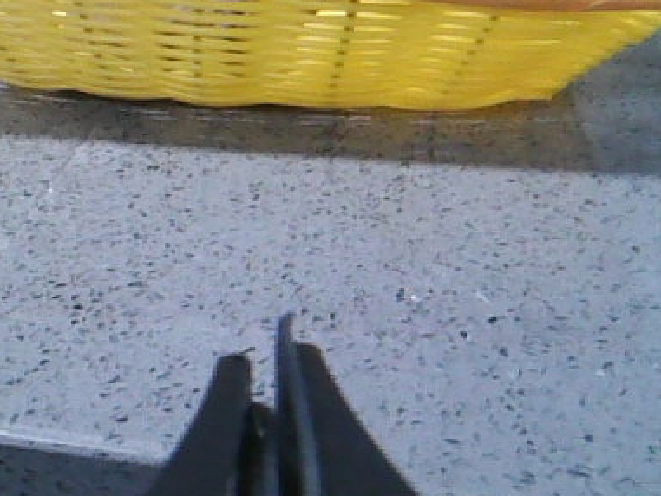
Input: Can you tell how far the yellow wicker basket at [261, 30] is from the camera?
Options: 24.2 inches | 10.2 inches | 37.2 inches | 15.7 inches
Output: 10.2 inches
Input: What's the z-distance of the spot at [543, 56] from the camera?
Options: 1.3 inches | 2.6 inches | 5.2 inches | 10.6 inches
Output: 10.6 inches
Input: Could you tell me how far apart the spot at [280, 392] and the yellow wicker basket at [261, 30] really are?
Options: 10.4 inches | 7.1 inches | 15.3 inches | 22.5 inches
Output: 7.1 inches
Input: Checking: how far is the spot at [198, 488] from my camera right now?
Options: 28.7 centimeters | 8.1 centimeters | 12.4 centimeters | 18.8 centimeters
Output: 8.1 centimeters
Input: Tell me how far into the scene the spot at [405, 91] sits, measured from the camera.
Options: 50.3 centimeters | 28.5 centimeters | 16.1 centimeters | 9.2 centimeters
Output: 28.5 centimeters
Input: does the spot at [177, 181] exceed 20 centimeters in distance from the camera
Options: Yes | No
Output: Yes
